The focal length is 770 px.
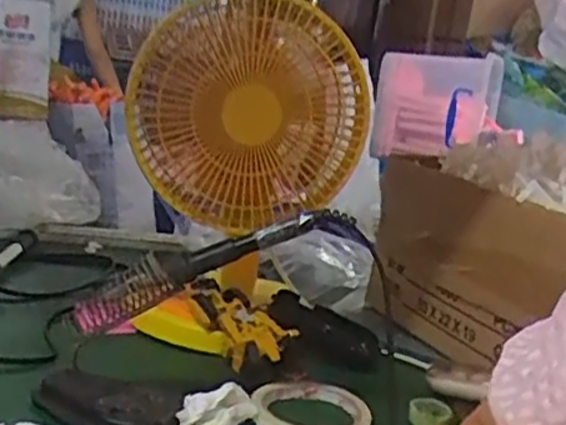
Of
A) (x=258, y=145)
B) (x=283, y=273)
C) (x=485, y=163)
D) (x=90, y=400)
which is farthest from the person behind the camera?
(x=283, y=273)

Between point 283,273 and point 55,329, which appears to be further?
point 283,273

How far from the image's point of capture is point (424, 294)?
32.59 inches

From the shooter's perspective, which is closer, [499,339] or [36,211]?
[499,339]

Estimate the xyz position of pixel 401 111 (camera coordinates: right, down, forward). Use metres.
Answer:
(0.316, -0.268, 2.053)

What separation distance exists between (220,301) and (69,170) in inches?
19.69

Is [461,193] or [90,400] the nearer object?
[90,400]

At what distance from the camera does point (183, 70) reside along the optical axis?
696 millimetres

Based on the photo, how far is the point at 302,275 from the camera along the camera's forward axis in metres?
0.933

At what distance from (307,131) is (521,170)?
20.8cm

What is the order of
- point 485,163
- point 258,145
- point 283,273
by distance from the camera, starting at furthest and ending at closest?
point 283,273
point 485,163
point 258,145

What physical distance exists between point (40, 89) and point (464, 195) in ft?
5.354

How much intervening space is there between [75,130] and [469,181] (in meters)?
1.322

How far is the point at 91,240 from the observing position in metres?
0.986

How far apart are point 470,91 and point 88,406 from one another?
1.594 meters

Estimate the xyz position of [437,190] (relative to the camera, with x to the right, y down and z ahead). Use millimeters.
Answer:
(160, -23, 793)

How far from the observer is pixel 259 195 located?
71.1 centimetres

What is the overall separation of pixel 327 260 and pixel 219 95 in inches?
12.53

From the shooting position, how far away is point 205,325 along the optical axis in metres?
0.705

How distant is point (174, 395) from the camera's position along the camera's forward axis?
1.938 feet

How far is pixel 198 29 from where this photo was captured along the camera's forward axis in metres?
0.693

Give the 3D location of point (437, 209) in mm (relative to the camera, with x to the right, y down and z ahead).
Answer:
(159, -3, 787)

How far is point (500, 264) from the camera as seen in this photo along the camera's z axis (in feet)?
2.322
